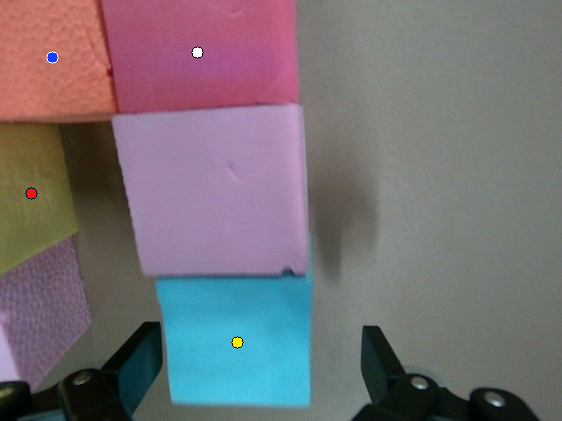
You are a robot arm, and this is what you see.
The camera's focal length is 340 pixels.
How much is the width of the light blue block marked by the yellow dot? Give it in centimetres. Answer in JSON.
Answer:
{"result_cm": 6.0}
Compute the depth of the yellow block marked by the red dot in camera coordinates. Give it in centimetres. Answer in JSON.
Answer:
{"result_cm": 15.4}
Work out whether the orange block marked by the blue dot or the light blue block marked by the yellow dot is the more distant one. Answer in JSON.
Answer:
{"result": "light blue block"}
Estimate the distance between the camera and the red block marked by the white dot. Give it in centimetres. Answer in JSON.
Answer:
{"result_cm": 10.5}
